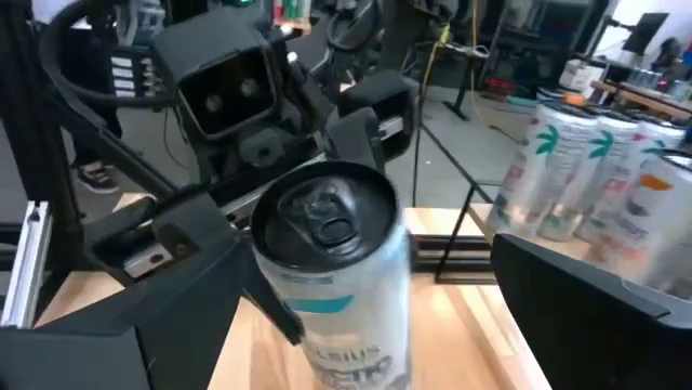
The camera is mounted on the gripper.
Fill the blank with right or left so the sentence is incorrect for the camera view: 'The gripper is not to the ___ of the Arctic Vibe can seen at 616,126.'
left
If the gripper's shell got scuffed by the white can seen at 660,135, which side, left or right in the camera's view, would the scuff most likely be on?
right
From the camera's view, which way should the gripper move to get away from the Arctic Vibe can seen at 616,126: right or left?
left
